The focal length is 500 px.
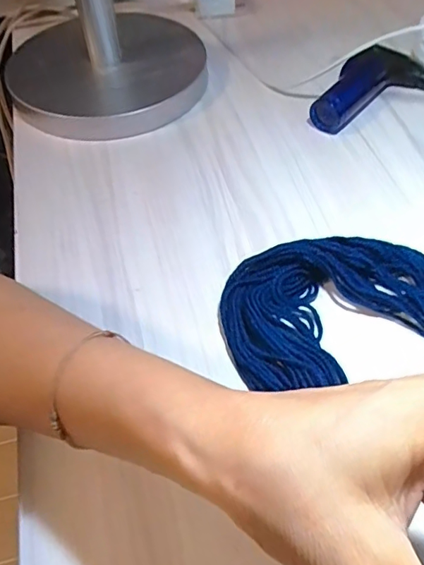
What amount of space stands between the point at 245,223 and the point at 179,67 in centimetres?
16.8

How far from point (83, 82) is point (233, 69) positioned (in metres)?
0.145

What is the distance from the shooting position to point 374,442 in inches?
5.51

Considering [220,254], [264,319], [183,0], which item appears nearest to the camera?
[264,319]

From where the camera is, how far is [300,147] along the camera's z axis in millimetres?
408

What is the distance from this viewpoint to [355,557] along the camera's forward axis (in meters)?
0.127

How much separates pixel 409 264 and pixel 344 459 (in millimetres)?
186

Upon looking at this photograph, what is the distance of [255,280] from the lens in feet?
0.979

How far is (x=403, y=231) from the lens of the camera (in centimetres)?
37.0

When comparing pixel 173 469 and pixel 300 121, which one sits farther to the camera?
pixel 300 121

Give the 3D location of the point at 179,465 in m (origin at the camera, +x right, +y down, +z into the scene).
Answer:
(-0.010, 0.060, 0.164)

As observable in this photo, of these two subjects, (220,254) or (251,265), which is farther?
(220,254)

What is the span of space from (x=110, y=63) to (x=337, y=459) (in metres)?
0.402

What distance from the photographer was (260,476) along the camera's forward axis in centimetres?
14.6

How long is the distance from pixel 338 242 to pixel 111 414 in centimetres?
17.8

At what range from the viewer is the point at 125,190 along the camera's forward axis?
1.230 feet

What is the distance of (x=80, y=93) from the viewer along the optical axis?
16.32 inches

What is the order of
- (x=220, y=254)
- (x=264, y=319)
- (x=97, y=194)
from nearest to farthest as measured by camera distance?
(x=264, y=319) → (x=220, y=254) → (x=97, y=194)

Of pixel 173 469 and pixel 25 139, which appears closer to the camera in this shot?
pixel 173 469

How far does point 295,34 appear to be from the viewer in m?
0.510

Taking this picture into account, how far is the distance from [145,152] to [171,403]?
0.272m

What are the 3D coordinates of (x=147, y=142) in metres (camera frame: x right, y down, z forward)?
(-0.052, -0.114, 0.406)

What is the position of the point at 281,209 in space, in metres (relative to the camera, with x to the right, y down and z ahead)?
(0.052, -0.055, 0.372)
